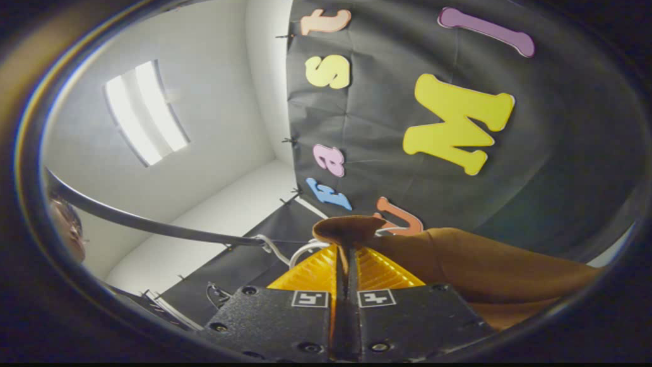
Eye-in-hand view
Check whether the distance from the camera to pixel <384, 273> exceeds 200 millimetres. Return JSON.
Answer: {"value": false}
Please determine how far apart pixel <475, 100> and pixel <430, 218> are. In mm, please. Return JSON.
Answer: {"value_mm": 575}
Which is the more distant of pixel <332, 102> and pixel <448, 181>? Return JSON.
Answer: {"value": "pixel <332, 102>"}
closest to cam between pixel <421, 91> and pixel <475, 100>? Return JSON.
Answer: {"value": "pixel <475, 100>"}
